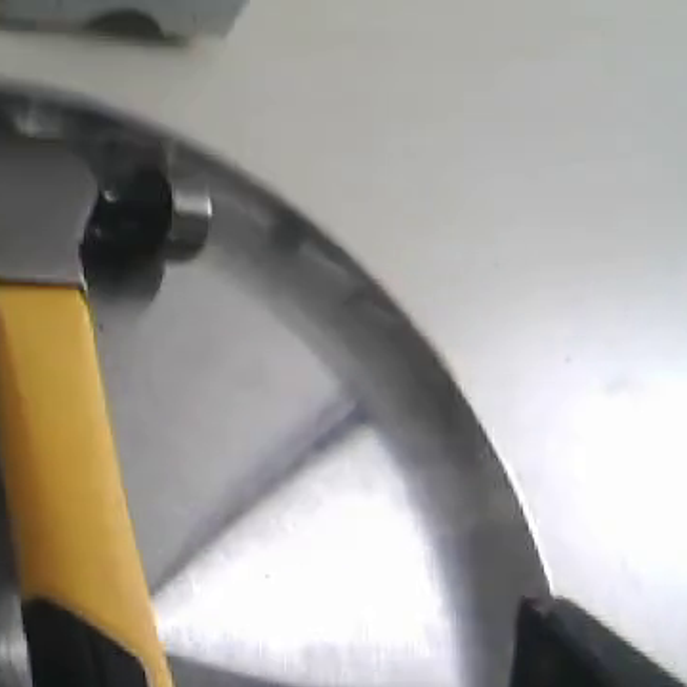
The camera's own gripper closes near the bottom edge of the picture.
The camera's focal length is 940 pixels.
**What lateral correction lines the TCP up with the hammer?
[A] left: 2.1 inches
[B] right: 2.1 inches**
[A]

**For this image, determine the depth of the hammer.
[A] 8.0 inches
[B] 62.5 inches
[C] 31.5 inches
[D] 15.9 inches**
[A]

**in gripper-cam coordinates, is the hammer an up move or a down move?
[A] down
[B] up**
[B]

